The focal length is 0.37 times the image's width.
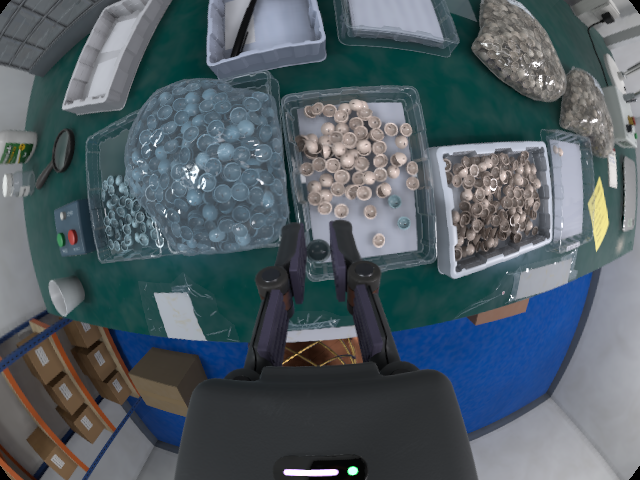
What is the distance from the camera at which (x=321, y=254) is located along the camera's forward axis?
15.6cm

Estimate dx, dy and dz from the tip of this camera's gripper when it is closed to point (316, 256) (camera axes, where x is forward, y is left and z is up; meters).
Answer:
(0.020, 0.001, -0.004)

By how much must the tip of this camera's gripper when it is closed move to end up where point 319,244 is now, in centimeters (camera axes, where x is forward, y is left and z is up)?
(1.8, -0.1, 0.4)

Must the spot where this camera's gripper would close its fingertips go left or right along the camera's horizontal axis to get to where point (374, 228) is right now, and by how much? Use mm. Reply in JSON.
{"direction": "right", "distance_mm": 63}

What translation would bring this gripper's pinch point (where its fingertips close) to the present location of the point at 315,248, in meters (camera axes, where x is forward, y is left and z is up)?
(0.020, 0.002, 0.001)

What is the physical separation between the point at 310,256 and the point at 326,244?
13 mm

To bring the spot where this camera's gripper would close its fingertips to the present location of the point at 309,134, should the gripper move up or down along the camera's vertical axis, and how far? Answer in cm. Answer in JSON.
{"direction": "up", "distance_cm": 12.1}

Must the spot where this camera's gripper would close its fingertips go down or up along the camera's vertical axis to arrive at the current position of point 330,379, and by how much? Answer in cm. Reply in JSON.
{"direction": "down", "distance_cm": 2.9}

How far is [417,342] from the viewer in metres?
1.16

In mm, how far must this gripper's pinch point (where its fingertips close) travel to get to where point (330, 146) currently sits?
146

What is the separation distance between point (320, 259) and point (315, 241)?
13mm

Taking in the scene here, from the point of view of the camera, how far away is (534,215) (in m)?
0.25

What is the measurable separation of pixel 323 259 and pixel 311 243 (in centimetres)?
1.3

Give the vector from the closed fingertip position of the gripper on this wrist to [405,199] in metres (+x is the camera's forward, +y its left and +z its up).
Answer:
(0.120, -0.099, 0.053)

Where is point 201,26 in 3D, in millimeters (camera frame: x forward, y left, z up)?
(206, 168, 303)

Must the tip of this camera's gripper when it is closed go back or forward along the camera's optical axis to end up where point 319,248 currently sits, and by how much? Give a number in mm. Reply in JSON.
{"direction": "forward", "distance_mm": 20}

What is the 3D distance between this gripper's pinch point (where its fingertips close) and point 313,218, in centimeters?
12.8

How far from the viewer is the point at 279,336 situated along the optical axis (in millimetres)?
87

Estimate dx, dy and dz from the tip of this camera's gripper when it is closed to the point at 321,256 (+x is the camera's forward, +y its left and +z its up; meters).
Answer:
(0.020, -0.002, -0.004)

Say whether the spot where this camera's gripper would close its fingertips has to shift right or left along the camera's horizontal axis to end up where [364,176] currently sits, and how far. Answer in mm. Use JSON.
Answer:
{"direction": "right", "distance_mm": 48}
